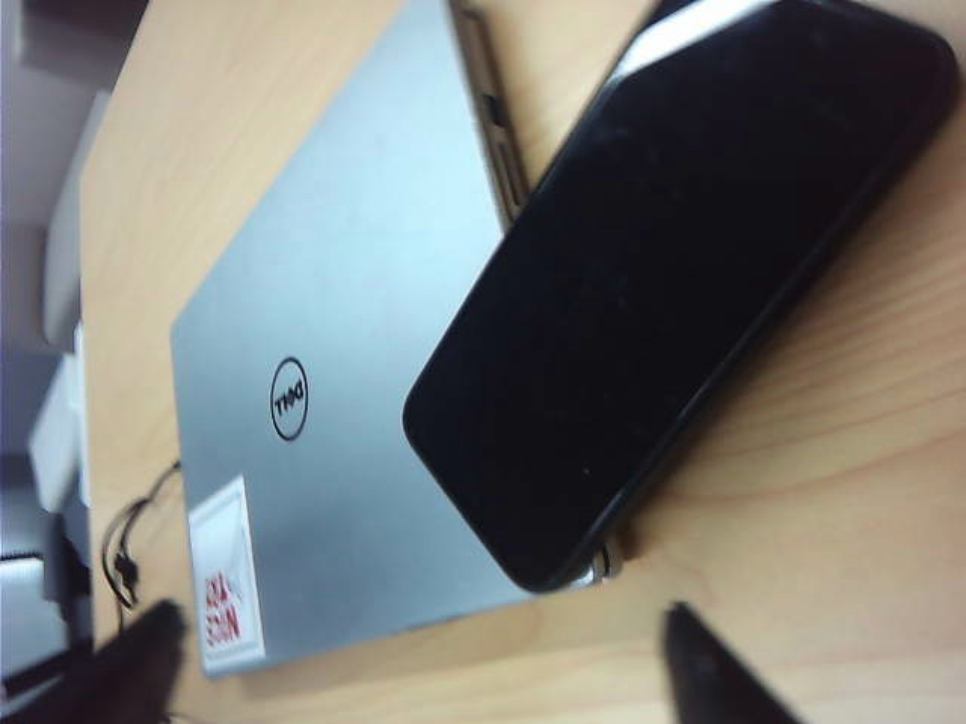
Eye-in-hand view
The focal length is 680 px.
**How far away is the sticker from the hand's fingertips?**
0.321 m.

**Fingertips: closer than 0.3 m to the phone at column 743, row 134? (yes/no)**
Yes.

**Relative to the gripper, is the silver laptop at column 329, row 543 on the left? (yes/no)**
Yes.

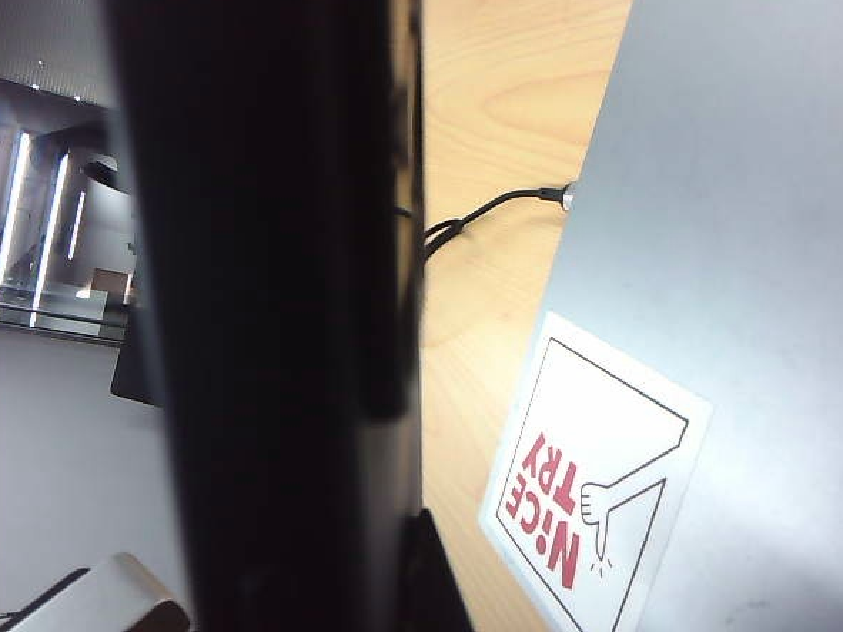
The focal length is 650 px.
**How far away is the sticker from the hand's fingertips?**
0.130 m.

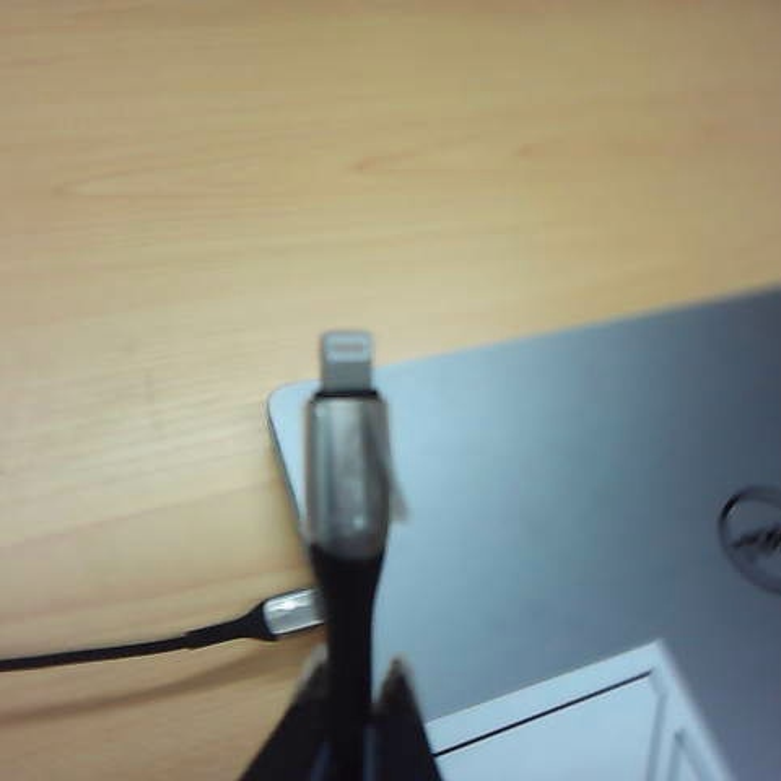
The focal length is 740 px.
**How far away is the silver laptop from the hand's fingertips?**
0.219 m.

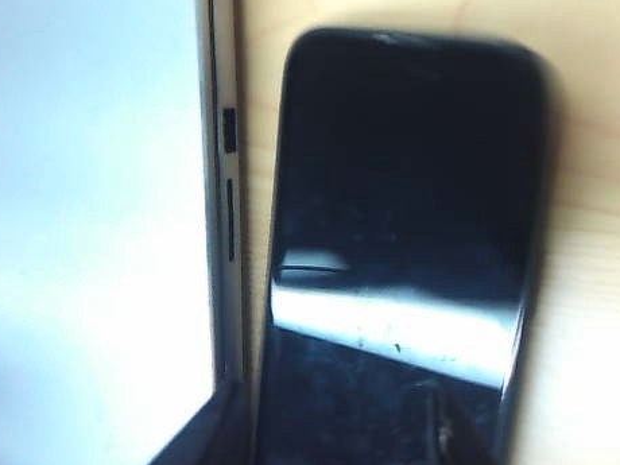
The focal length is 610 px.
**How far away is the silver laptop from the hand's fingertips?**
0.140 m.

